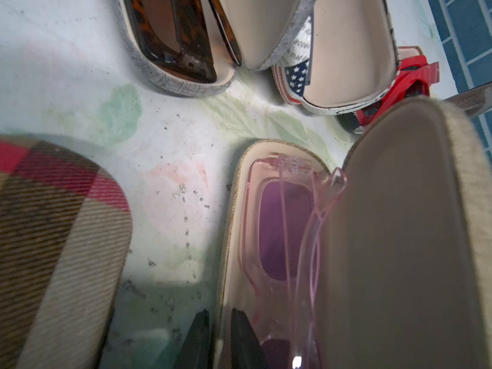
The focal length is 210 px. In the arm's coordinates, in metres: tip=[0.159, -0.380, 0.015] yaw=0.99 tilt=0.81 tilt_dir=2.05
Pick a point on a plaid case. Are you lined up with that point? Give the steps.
Plaid case: at (0, 197)
Where the gripper would land if lowered straight down: (220, 312)
Gap right in the image ≈ -0.075 m
Gap up in the image ≈ 0.041 m
Image right, in the arm's axes = (cos(yaw), sin(yaw)) = (cos(0.99), sin(0.99)) = (0.549, 0.836)
Image up, in the arm's axes = (-sin(yaw), cos(yaw)) = (-0.836, 0.549)
Move = gap right · image right + gap up · image up = -0.075 · (0.549, 0.836) + 0.041 · (-0.836, 0.549) = (-0.075, -0.040) m
Target = tip + move = (0.159, -0.380) + (-0.075, -0.040) = (0.084, -0.420) m
Distance to move = √((-0.075)² + (-0.040)²) = 0.085 m
Lined up (within 0.02 m)? 0.085 ≥ 0.02, so no
